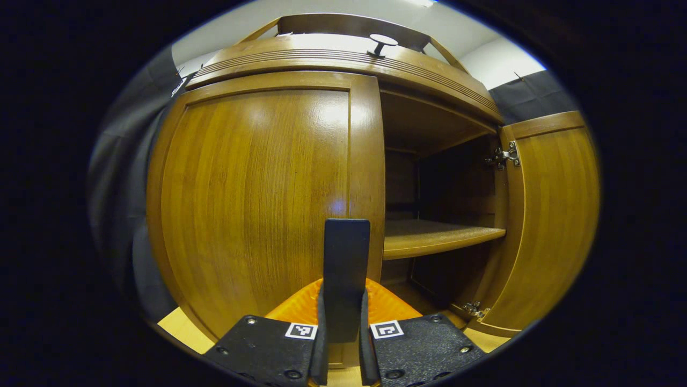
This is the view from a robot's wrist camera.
Q1. quick q: the point at (212,142) farther from cam than the point at (454,194)? Reply YES or NO.
A1. NO

Q2. Distance of the flat black handle at (345,258) from the lens in centimeters?
A2. 11.3 cm

Q3. Relative to the camera, is the wooden shelf at (440,239) nearer than the point at (382,314)? Reply YES or NO.
A3. NO

Q4. So how far away from us is the point at (416,299) in this picture in centimeters?
A4. 40.4 cm

